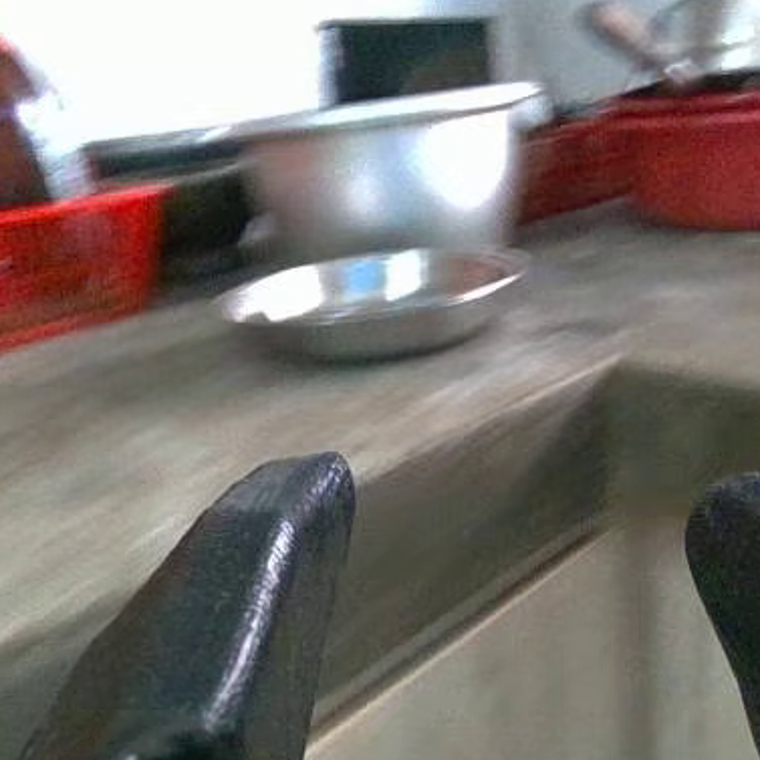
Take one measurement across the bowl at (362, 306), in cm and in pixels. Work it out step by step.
Physical size ≈ 14.5 cm
Edge pixels: (235, 322), (513, 289)
Size in the image = √((513 − 235)² + (322 − 289)²) = 280 px
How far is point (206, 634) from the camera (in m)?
0.063
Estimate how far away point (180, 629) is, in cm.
6.3
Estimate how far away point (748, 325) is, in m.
0.436
